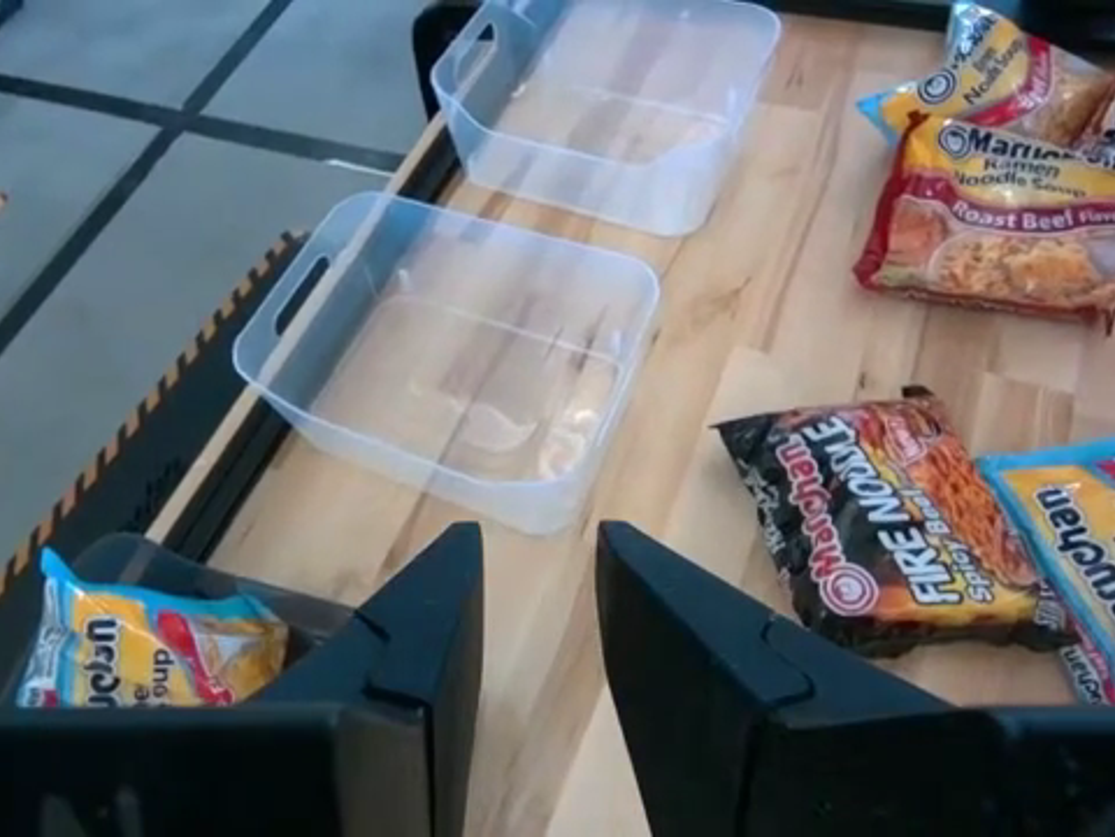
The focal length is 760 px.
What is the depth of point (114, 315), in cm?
170.6
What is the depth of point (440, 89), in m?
0.52
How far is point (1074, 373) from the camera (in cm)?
40.9
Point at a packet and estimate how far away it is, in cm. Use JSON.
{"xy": [895, 547], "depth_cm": 33.5}
